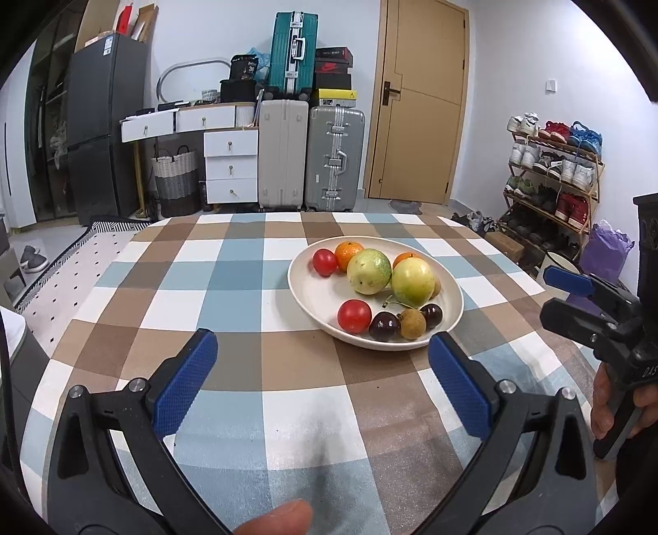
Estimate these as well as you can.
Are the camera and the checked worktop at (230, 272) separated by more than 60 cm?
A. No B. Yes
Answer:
A
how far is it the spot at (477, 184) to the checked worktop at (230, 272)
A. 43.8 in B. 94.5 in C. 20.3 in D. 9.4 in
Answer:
B
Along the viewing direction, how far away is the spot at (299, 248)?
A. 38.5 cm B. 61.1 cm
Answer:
A
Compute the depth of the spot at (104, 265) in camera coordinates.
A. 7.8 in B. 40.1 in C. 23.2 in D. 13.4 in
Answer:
B
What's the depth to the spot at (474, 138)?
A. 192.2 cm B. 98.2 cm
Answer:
A
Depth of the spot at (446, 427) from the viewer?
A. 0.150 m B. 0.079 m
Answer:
A
